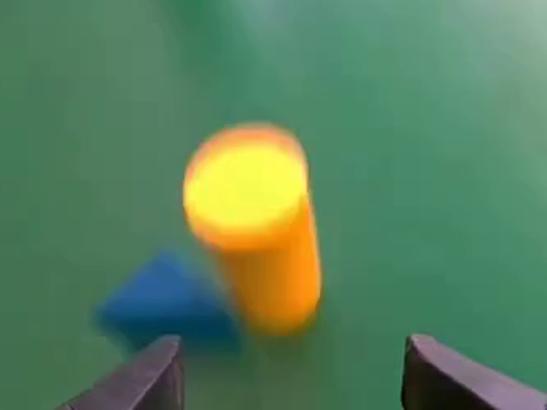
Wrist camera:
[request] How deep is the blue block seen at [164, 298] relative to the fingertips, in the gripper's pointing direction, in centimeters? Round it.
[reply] 4 centimeters
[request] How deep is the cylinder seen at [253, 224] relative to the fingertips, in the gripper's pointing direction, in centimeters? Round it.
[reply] 2 centimeters
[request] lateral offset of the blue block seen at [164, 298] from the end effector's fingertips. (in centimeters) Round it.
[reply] Left by 3 centimeters
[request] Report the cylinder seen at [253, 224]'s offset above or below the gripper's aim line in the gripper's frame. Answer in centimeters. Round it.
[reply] Up by 2 centimeters
